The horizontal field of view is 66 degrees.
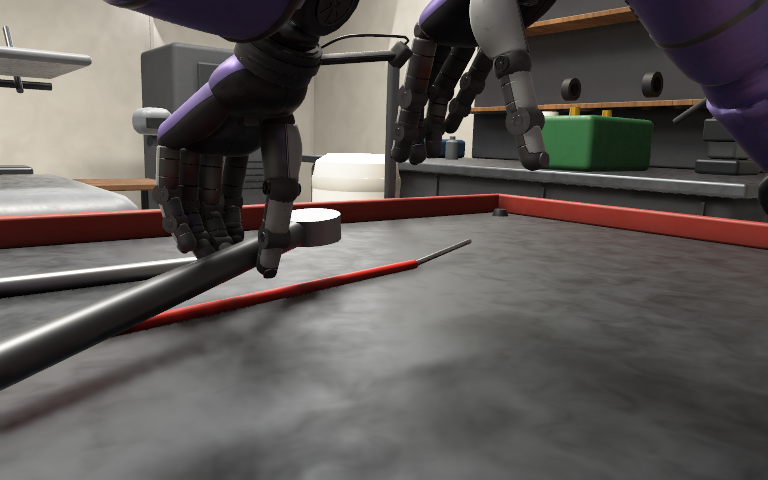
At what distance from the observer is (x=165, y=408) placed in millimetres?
473

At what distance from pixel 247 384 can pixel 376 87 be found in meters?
6.48

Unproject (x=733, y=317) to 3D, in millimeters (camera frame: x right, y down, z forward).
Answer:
(463, 103, 782)

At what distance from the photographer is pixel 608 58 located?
13.846ft

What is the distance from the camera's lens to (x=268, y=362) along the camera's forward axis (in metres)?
0.58

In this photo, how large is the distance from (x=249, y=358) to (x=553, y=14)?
460.3cm

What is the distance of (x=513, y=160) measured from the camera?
493.3 cm

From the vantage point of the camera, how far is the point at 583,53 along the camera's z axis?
14.342 feet

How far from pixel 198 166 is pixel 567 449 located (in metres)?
0.53

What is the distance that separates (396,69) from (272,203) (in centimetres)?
105.9

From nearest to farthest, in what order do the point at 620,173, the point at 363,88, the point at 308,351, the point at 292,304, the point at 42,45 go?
1. the point at 308,351
2. the point at 292,304
3. the point at 620,173
4. the point at 42,45
5. the point at 363,88

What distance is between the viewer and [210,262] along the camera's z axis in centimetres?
64.9

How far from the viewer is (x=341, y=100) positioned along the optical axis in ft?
23.91

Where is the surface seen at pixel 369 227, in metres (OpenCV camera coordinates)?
(-0.037, -0.032, 1.511)

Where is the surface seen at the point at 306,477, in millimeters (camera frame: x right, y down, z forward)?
(-50, 154, 382)

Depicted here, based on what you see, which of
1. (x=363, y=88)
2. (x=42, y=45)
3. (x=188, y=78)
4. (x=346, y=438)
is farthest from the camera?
(x=363, y=88)

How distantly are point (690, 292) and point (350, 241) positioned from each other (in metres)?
0.67

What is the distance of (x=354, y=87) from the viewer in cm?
705.6

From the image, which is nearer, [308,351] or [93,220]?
[308,351]

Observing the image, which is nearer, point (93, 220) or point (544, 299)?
point (544, 299)

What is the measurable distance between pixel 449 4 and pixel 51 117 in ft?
20.91

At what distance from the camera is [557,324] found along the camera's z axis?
0.73 m

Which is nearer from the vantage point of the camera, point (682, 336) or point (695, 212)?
point (682, 336)
